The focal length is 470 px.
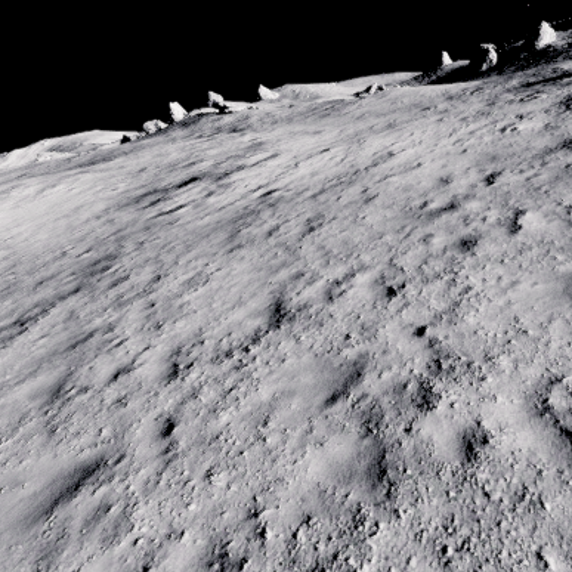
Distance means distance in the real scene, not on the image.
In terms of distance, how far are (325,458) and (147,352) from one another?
172 inches

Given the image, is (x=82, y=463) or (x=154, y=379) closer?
(x=82, y=463)

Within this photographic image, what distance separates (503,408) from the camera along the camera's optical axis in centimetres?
583

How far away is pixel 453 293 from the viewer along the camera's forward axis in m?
8.28

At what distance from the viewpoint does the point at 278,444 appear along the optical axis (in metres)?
6.09

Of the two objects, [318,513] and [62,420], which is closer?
[318,513]

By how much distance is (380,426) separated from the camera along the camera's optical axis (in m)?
6.00

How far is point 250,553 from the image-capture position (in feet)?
16.0

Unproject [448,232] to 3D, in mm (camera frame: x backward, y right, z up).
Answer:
(-10377, 3552, 1157)

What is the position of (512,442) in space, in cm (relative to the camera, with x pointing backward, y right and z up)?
(-537, 258, -179)

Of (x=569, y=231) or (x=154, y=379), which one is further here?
(x=569, y=231)

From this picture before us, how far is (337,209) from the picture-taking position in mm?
13269

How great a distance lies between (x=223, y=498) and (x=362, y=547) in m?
1.73

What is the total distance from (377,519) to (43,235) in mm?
15366

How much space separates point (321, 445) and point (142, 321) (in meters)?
5.35

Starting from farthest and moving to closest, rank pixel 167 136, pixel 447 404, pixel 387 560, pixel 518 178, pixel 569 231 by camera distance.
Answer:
pixel 167 136
pixel 518 178
pixel 569 231
pixel 447 404
pixel 387 560

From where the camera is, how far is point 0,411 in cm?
806

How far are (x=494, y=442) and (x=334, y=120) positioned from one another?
28906 mm

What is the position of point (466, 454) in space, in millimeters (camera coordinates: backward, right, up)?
(-5363, 2056, -1926)

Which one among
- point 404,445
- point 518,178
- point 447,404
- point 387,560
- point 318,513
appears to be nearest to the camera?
point 387,560

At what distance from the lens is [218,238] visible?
43.3 feet

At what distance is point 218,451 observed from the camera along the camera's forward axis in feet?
20.4

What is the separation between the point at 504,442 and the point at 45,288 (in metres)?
11.5
